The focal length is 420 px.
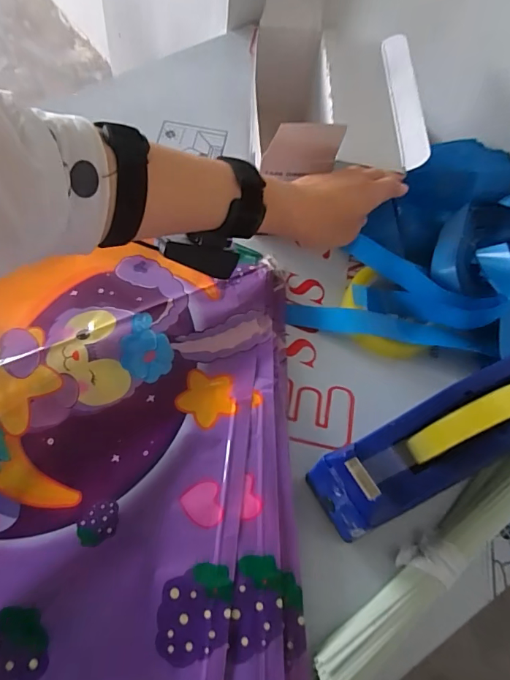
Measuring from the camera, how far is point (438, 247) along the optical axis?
0.507 metres

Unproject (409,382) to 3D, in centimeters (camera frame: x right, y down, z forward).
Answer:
(15.7, 5.2, 46.6)

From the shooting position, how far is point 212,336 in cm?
44.7

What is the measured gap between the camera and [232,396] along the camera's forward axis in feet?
1.389

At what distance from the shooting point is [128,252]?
0.493m

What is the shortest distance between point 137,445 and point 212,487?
0.083 m

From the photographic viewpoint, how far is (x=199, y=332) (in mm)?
444

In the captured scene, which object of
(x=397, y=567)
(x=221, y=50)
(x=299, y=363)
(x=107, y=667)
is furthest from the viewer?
(x=221, y=50)

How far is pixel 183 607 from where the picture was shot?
325 millimetres

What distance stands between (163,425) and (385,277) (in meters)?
0.299

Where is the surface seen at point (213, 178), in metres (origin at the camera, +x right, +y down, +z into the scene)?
(-0.033, -0.110, 0.317)

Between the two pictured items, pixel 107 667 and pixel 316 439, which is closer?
pixel 107 667

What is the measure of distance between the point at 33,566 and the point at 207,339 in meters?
0.270

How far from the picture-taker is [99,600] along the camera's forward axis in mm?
321

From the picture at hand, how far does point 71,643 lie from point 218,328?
32.0cm

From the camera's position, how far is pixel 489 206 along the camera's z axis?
52.5cm

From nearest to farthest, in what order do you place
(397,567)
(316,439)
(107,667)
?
(107,667)
(397,567)
(316,439)

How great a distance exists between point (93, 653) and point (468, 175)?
0.663 metres

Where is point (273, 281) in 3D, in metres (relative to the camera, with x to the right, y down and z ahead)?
(0.015, -0.059, 0.495)

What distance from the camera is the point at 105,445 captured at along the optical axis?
0.385m

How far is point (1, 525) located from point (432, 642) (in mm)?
391

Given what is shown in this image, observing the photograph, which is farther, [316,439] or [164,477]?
[316,439]
